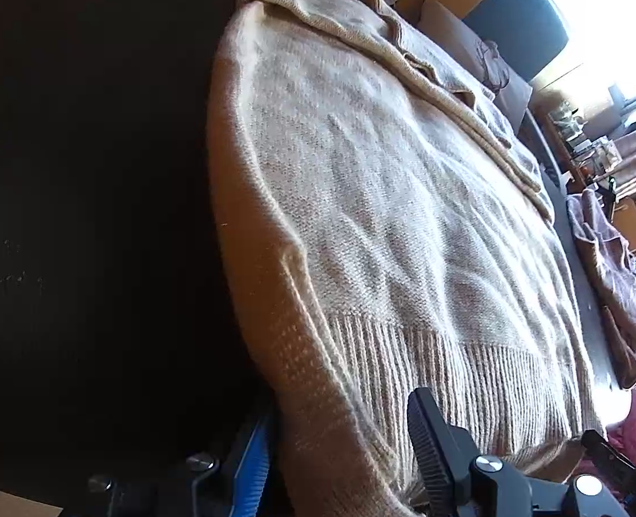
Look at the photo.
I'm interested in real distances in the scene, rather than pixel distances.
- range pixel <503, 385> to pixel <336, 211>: 146mm.
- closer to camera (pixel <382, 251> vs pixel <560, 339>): Pixel <382, 251>.
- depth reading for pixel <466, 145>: 315mm.
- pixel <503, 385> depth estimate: 184mm.
